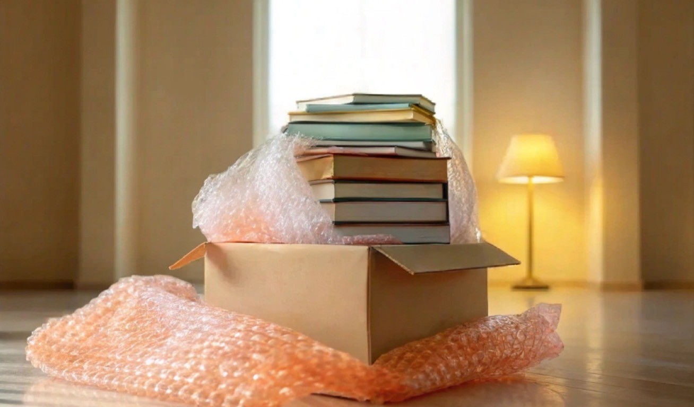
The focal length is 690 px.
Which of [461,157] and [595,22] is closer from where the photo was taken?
[461,157]

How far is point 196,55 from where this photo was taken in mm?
4078

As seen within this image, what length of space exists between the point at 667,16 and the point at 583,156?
987 mm

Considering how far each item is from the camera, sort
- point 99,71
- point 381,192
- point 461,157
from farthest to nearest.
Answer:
point 99,71
point 461,157
point 381,192

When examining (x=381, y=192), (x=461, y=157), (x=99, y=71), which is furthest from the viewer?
(x=99, y=71)

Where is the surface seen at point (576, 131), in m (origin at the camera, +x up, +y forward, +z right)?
(0.42, 4.06, 1.35)

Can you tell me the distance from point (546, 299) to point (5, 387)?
2528mm

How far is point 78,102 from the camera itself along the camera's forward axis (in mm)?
3934

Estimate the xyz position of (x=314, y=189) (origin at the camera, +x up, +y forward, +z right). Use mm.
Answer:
(23, 1152, -55)

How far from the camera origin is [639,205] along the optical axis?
3.87 m

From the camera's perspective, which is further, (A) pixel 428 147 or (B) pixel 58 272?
(B) pixel 58 272

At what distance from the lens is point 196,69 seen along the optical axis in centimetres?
407

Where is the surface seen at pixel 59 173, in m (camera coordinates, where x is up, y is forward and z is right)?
(0.17, 3.95, -1.65)

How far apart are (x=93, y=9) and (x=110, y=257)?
1.36 metres

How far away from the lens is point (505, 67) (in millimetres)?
4090

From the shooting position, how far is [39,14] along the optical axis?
13.0 ft

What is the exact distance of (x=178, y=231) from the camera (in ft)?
13.2

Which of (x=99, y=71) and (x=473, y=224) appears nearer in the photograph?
(x=473, y=224)

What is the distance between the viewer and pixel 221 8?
4090mm

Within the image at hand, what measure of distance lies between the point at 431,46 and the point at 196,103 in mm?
1452

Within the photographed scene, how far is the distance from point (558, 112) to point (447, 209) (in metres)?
3.16

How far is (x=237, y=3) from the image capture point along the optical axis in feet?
13.4

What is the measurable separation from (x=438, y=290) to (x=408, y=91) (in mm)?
3163
